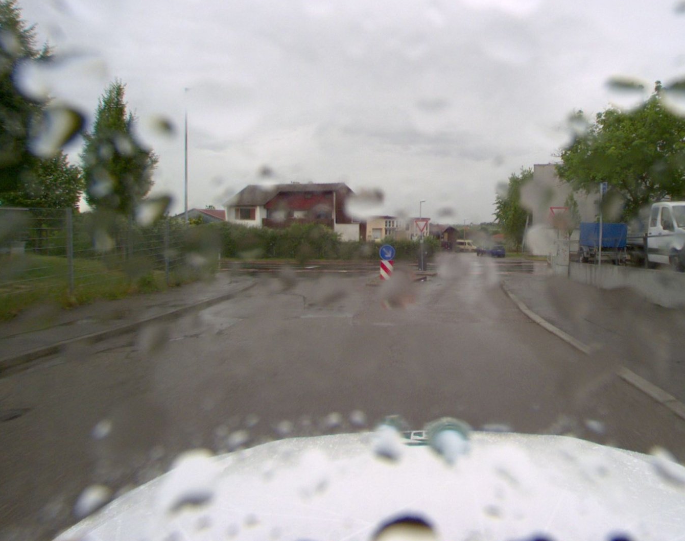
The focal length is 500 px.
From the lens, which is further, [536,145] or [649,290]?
[536,145]

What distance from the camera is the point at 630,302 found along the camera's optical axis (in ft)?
35.7

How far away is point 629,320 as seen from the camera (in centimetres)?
863

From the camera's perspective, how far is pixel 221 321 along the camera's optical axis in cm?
1072

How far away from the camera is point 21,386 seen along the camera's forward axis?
624 centimetres

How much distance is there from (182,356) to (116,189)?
498 inches

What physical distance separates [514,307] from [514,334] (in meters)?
3.91

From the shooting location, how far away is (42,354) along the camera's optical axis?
25.2 ft

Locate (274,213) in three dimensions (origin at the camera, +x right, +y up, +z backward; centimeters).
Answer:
(-763, 681, -6115)

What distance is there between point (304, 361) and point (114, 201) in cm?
1458

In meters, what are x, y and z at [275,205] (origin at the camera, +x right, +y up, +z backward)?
(-7.53, 7.78, -60.64)

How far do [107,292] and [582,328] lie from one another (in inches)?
437

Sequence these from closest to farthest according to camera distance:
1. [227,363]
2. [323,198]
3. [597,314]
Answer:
[227,363]
[597,314]
[323,198]

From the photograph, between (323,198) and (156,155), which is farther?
(323,198)

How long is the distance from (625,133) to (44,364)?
2085 centimetres

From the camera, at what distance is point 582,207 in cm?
5326

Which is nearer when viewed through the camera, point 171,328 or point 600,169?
point 171,328

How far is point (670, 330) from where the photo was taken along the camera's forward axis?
749 cm

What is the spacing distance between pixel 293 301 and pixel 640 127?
619 inches

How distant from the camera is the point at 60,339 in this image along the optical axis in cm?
834

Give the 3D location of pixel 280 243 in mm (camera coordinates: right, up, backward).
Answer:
(-5672, 2707, -50435)

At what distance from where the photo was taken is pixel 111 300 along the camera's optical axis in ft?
43.5

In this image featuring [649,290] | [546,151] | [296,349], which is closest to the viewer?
[296,349]
